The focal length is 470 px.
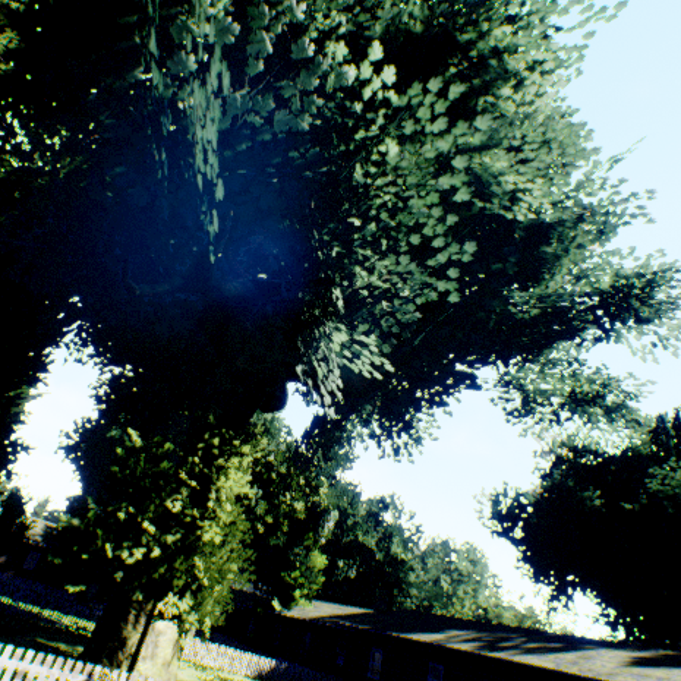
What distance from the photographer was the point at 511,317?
23.0m

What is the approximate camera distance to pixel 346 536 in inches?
2290

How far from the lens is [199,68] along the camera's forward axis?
1191 cm

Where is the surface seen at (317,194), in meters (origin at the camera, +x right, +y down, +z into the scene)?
(-0.82, -4.93, 15.39)

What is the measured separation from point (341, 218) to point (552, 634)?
91.5 feet

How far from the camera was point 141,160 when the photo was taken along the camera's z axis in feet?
42.0

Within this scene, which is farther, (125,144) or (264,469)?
(264,469)

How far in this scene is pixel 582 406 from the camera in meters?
26.8

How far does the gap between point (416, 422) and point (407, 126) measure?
20.9 m

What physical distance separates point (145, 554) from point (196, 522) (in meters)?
2.14

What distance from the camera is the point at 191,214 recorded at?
12.3m

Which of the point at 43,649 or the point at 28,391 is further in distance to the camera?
the point at 28,391

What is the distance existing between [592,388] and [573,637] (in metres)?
13.9

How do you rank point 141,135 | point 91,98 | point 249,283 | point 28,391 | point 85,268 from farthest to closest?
point 28,391
point 249,283
point 85,268
point 141,135
point 91,98

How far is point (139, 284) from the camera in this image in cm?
1369

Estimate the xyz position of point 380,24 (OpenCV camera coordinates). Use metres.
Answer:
(1.15, -9.41, 13.54)

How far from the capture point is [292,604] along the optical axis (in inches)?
1847

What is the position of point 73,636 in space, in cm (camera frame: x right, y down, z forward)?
(-1475, 1621, 2572)

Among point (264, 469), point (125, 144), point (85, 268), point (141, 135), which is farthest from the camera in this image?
point (264, 469)

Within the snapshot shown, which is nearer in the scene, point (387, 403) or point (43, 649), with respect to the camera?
point (43, 649)

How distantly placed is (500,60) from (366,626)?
1297 inches

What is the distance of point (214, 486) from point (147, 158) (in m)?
9.74

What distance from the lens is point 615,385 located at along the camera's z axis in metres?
27.0
